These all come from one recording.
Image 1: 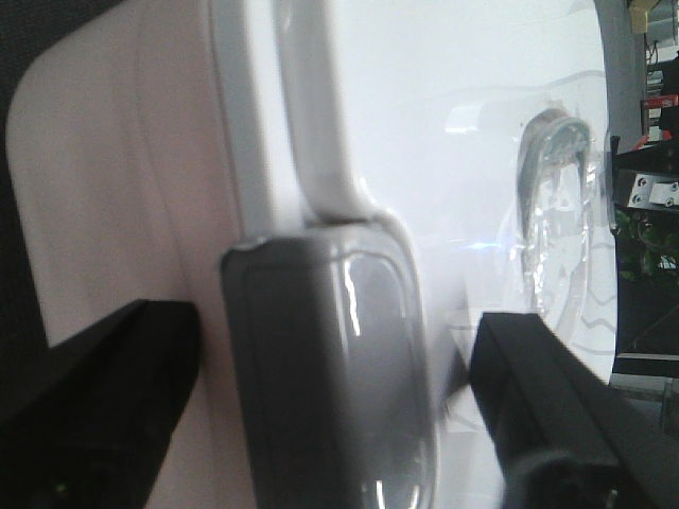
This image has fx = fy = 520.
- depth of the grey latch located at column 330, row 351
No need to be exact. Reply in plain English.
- It's 8 cm away.
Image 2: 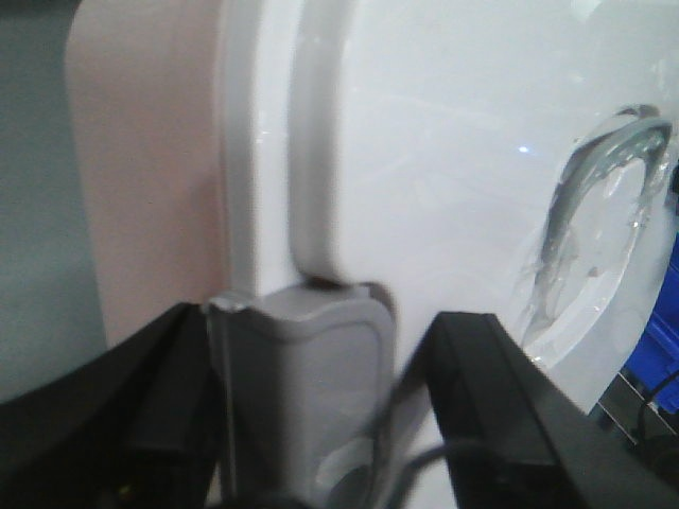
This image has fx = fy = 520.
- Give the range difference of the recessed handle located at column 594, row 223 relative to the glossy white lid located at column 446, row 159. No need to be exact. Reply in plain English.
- The gap is 9 cm.
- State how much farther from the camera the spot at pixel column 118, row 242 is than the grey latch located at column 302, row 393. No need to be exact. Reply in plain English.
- It's 3 cm farther away.
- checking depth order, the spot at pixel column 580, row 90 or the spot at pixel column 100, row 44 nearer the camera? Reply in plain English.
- The spot at pixel column 100, row 44, it seems.
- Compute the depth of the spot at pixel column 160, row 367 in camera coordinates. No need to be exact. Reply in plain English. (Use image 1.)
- The depth is 9 cm.
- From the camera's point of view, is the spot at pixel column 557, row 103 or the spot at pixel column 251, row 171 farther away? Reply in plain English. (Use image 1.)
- The spot at pixel column 557, row 103 is further.
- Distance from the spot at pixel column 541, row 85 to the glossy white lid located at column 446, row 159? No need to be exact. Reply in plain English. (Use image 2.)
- My estimate is 4 cm.
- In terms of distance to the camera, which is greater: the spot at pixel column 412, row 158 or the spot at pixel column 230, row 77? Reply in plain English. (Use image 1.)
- Probably the spot at pixel column 412, row 158.
